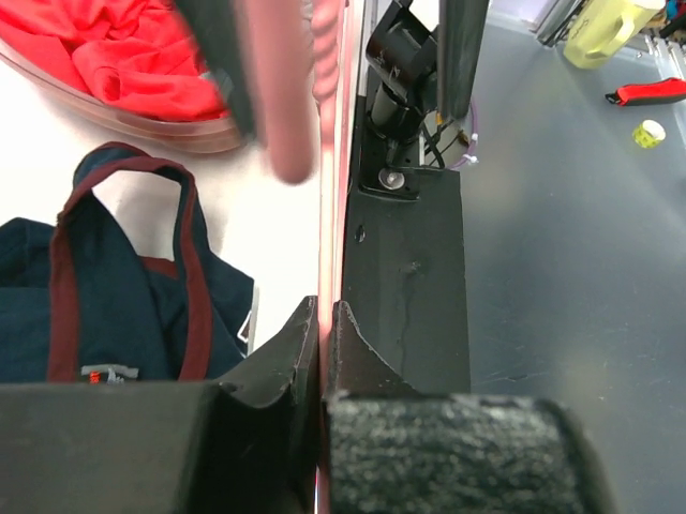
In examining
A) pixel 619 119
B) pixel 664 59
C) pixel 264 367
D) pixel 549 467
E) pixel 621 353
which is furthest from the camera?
pixel 664 59

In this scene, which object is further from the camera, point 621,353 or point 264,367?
point 621,353

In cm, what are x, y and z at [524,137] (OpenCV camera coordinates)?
(24.7, -16.7, 56.1)

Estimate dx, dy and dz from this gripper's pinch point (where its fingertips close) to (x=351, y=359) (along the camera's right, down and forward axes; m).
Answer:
(0.007, 0.004, -0.060)

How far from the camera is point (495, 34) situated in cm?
64.2

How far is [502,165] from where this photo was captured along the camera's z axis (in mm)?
531

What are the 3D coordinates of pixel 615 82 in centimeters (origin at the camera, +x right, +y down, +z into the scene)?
(43.4, -28.3, 65.8)

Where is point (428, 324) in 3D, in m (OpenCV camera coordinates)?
(0.087, 0.063, 0.419)

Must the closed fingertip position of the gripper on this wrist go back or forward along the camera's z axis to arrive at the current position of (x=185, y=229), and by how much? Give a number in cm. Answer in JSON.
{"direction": "forward", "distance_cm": 17.1}

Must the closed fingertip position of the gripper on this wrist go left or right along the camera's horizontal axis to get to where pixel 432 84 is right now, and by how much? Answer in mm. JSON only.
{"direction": "right", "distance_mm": 90}

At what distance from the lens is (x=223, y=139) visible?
15.00 inches

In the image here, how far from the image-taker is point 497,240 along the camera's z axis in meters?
0.481

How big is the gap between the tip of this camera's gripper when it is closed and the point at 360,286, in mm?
273

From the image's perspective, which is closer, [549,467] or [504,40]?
[549,467]

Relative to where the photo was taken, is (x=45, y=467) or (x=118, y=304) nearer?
(x=45, y=467)

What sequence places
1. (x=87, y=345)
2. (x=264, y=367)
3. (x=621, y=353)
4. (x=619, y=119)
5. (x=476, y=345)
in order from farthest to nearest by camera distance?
1. (x=619, y=119)
2. (x=621, y=353)
3. (x=476, y=345)
4. (x=87, y=345)
5. (x=264, y=367)

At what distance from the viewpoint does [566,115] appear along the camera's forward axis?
0.600 m

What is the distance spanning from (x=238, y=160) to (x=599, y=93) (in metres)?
0.559

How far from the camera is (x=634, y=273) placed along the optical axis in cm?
50.3

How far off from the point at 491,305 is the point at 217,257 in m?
0.283

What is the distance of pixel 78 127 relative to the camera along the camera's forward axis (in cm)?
42.7

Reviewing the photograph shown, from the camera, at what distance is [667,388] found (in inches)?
17.60

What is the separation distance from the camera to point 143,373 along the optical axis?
27.5 cm

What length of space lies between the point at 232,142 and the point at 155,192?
0.299 ft

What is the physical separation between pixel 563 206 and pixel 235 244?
0.402 metres

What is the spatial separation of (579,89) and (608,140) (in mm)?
97
